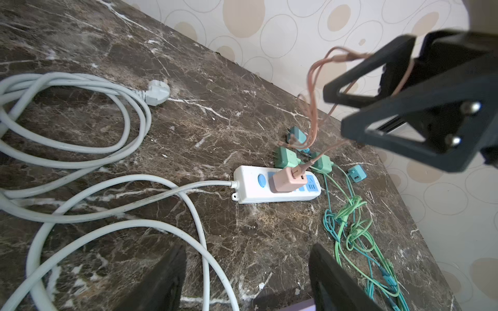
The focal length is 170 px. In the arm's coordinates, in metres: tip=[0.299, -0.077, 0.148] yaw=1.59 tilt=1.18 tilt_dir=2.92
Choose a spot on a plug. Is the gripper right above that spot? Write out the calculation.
Plug: at (286, 158)
Spot straight below the gripper: (179, 277)
Error right in the image ~ 0.161 m
Error up in the image ~ 0.190 m
Image right, in the arm's axes = (cos(yaw), sin(yaw)) = (cos(1.59), sin(1.59)) = (-0.019, 1.000)
Image up, in the arm's axes = (-sin(yaw), cos(yaw)) = (-1.000, -0.019)
Move = error right * image right + error up * image up = 0.161 * (-0.019, 1.000) + 0.190 * (-1.000, -0.019) = (-0.193, 0.157) m
Goal = tip + move = (0.299, -0.077) + (-0.193, 0.157) = (0.106, 0.080) m
Distance to move = sqrt((-0.193)**2 + 0.157**2) = 0.249 m
Lined up (within 0.02 m)? 0.249 >= 0.02, so no
